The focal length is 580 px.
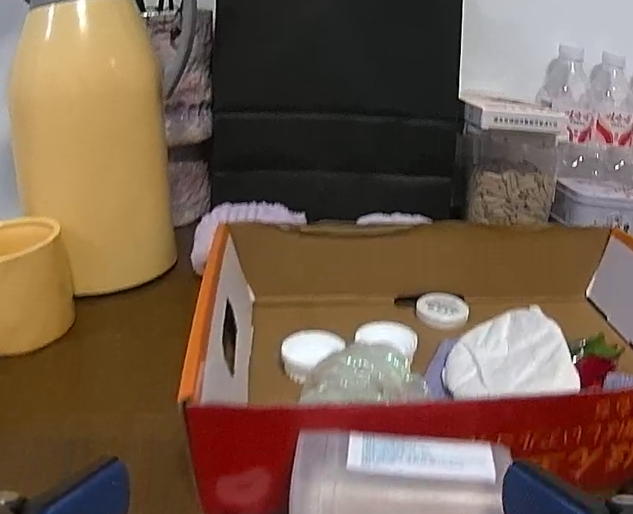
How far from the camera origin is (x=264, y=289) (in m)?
0.439

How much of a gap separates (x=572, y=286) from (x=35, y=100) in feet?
1.525

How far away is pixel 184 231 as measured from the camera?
1.980 feet

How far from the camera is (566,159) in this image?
2.116 ft

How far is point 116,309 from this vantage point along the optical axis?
439 mm

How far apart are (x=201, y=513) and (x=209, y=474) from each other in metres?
0.028

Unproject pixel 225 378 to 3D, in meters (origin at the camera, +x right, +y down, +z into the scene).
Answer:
(-0.046, 0.061, 0.284)

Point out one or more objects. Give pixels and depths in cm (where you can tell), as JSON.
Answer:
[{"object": "frosted plastic jar", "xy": [394, 512], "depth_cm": 18.5}, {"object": "clear crumpled bottle", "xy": [363, 373]}, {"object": "black paper bag", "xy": [336, 72], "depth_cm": 56.1}, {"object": "yellow mug", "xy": [8, 289], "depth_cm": 35.6}, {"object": "red flower", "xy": [595, 366], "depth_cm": 29.4}, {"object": "white cloth", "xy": [514, 358], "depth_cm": 32.1}]

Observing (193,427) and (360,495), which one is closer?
(360,495)

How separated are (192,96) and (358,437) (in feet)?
1.494

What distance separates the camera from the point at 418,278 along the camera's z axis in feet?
1.461

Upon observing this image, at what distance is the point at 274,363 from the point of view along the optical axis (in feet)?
1.209

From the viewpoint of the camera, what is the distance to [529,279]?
1.483ft

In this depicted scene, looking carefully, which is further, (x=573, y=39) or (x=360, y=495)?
(x=573, y=39)

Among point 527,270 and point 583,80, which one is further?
point 583,80

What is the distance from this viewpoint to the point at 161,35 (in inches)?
20.89

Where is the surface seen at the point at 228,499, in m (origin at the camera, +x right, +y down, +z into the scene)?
(-0.039, 0.106, 0.235)

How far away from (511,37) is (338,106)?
0.258 m
